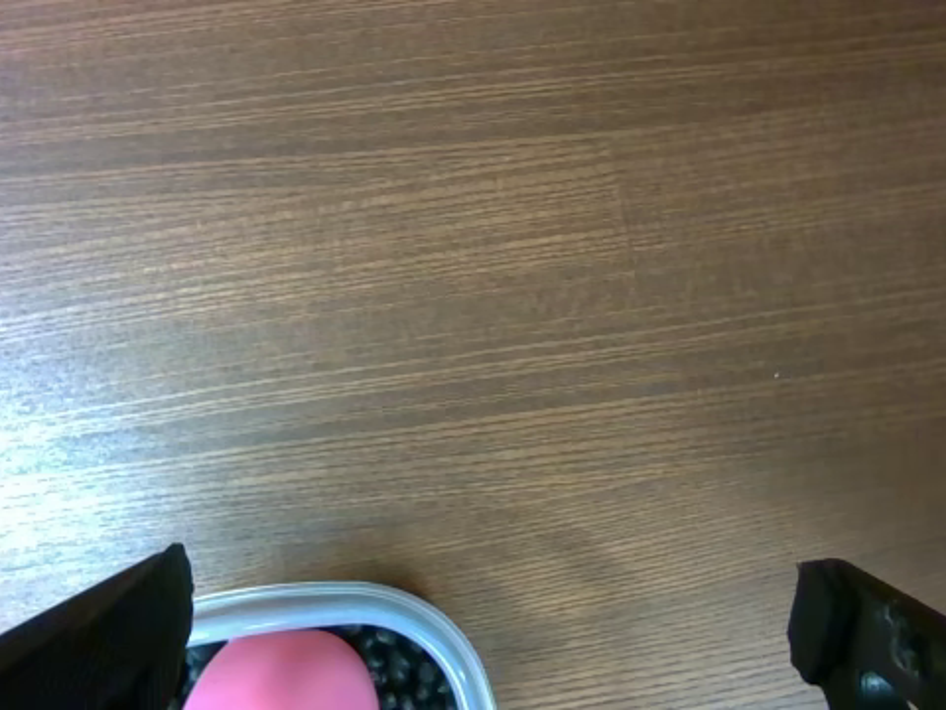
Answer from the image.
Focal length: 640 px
To face the pink scoop at pixel [286, 669] head-on, the hand should translate 6.9 cm left and 10.4 cm down.
The pink scoop at pixel [286, 669] lies at roughly 20.2 cm from the camera.
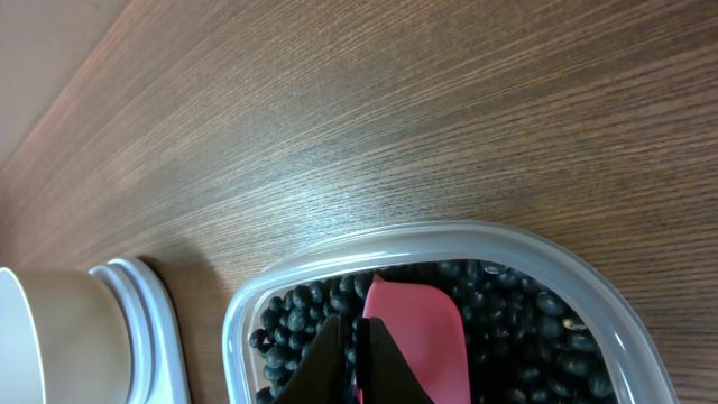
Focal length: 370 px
To face the bowl at pixel [427, 241] head-on, the hand should translate 2.2 cm right and 1.4 cm up.
The bowl at pixel [427, 241] lies at roughly 10.9 cm from the camera.
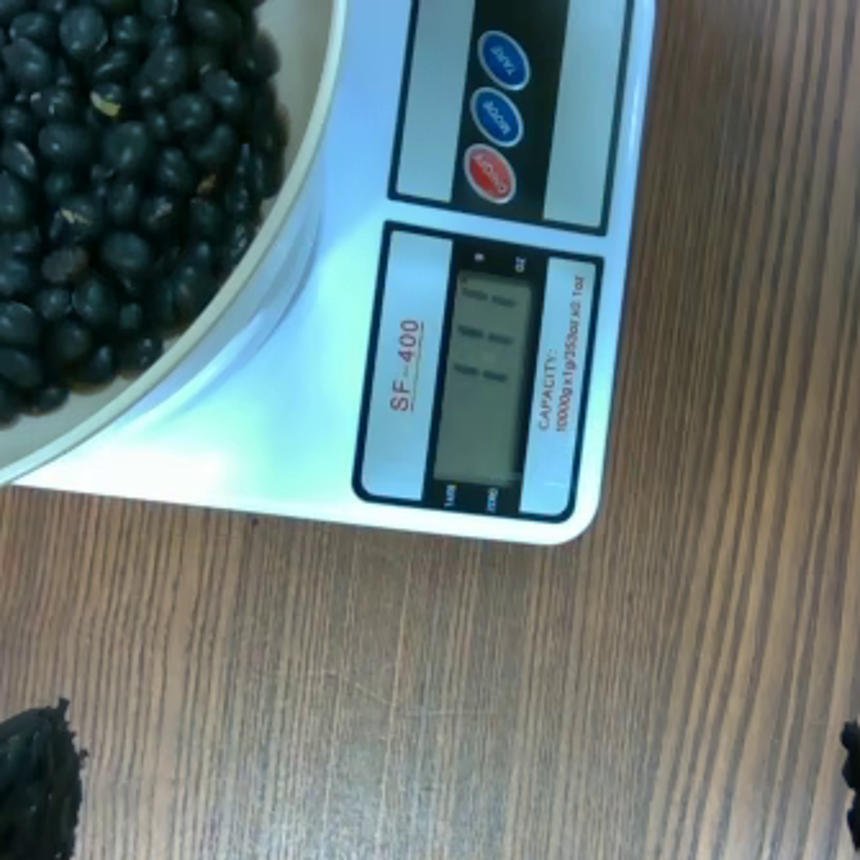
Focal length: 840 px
The display at pixel [478, 432] lies at roughly 20.5 cm from the camera.
